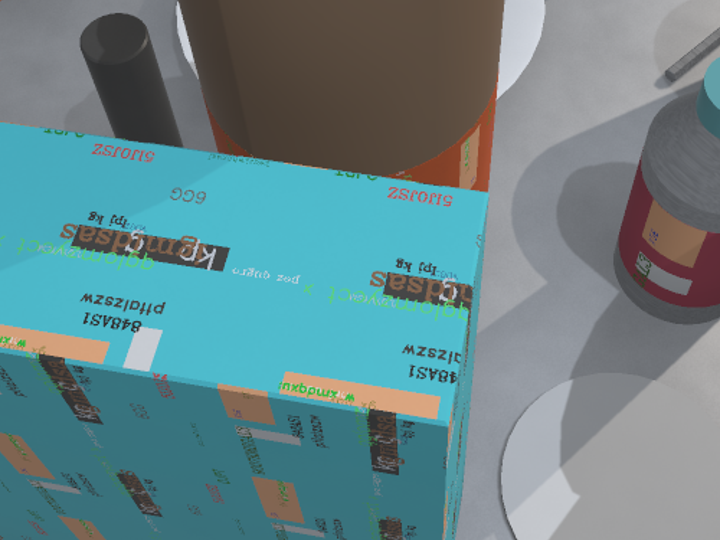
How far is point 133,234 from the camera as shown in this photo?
0.240 m

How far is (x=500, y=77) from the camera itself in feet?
1.636

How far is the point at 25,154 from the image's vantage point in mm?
252

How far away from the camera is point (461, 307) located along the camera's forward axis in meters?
0.228

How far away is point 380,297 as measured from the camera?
0.230m

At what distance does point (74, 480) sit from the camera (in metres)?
0.298

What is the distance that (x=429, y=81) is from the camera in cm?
27.8

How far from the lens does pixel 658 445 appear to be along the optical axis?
0.421m

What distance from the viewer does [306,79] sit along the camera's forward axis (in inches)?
10.60

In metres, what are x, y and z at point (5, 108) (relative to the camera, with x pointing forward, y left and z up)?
(0.521, 0.163, 0.075)

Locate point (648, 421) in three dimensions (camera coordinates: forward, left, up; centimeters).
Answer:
(42.6, -11.1, -5.8)
